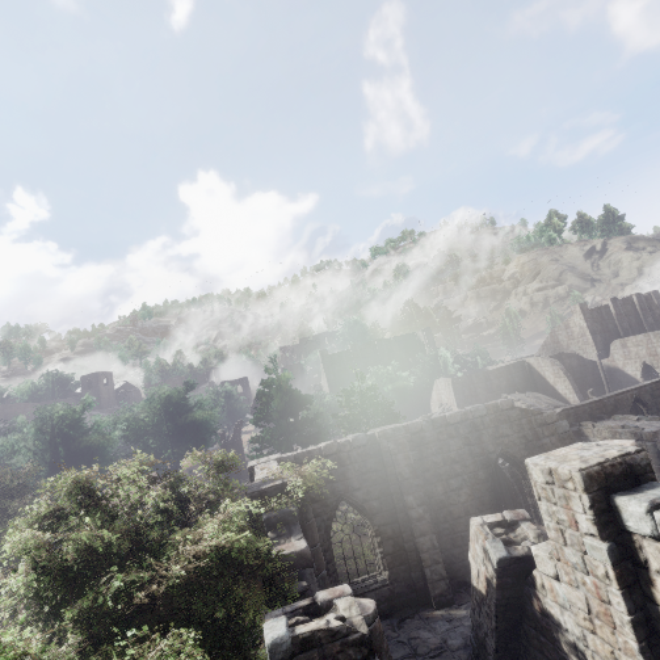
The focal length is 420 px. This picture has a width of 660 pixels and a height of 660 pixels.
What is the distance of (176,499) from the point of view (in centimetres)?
1125

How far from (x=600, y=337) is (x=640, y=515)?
53.7m

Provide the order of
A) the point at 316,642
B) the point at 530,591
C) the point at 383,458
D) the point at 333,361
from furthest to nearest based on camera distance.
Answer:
1. the point at 333,361
2. the point at 383,458
3. the point at 530,591
4. the point at 316,642

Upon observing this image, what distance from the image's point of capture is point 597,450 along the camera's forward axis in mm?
7420

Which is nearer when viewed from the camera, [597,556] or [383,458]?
[597,556]

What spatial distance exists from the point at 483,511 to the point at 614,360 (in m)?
42.0

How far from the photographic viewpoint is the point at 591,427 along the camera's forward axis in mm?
24097

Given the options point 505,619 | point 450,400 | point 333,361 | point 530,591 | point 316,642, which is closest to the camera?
point 316,642

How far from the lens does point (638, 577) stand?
6.55 m

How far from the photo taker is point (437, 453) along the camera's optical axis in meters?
17.0

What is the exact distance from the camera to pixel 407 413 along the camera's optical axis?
67852mm

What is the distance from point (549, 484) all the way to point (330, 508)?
32.8 feet

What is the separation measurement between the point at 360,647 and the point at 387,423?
19931mm

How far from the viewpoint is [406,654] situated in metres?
13.2

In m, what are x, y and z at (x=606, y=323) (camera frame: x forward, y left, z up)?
(53.20, -33.91, 0.84)

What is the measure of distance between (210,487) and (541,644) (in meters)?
7.99

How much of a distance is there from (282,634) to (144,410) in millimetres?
43372

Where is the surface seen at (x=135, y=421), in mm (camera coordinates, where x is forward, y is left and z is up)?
(43700, 20379, -9604)

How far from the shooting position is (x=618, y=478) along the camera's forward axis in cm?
681

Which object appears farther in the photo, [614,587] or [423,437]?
[423,437]

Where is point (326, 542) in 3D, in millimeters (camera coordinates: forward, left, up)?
(15584, 193, -7614)

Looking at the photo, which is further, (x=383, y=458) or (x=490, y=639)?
(x=383, y=458)

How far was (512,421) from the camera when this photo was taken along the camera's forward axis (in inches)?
703
